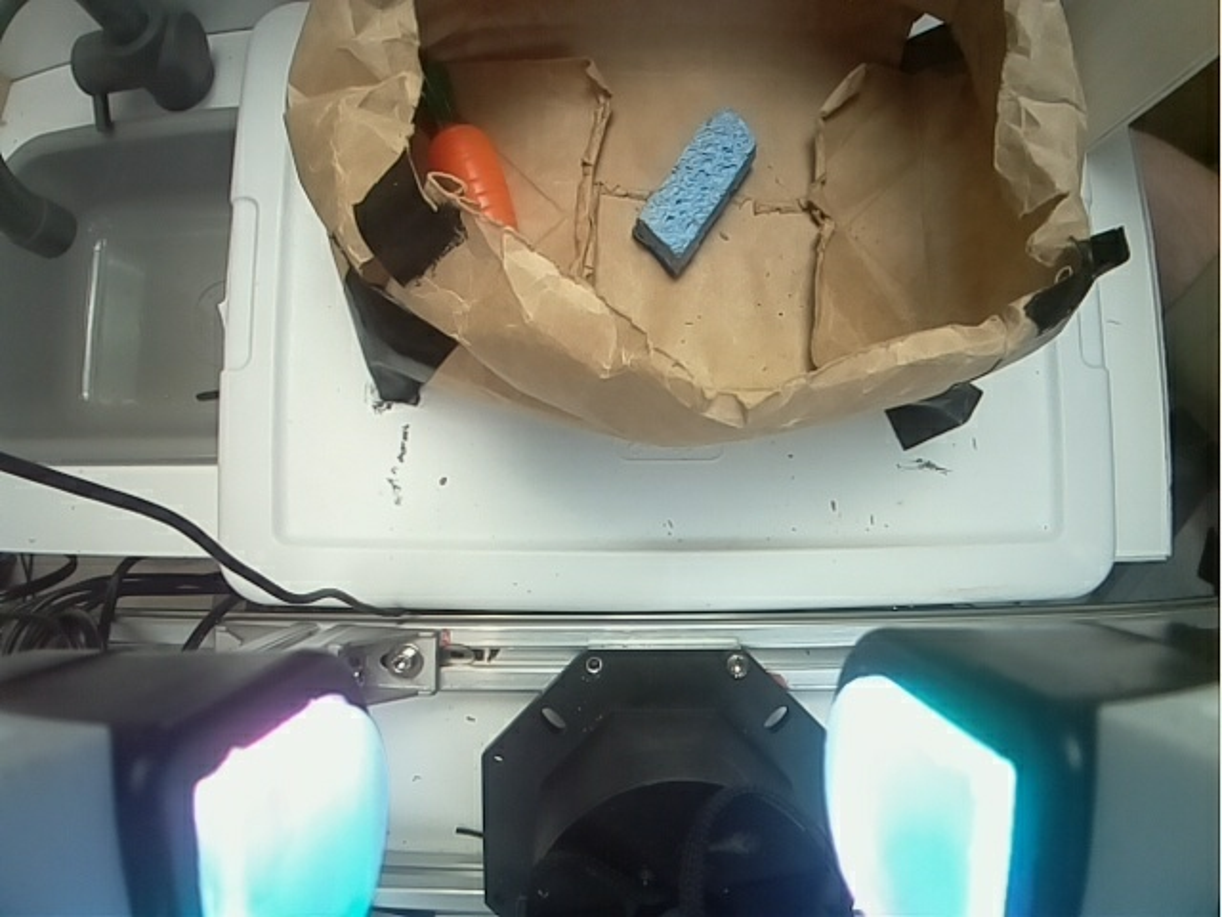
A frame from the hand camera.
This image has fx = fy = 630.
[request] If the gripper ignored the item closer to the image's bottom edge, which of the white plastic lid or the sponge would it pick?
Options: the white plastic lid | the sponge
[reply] the sponge
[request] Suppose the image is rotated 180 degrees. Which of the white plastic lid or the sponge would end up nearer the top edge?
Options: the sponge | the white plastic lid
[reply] the white plastic lid
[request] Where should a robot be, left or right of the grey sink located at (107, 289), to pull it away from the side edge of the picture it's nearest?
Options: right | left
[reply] right
